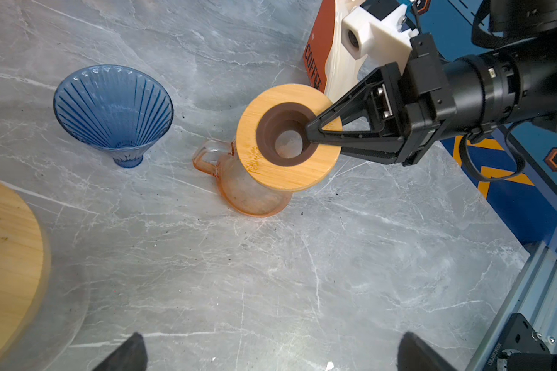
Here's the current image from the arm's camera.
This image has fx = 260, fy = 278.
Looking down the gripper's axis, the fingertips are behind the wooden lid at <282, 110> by 8 inches.
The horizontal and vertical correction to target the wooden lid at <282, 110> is 0 inches to the right and 2 inches up.
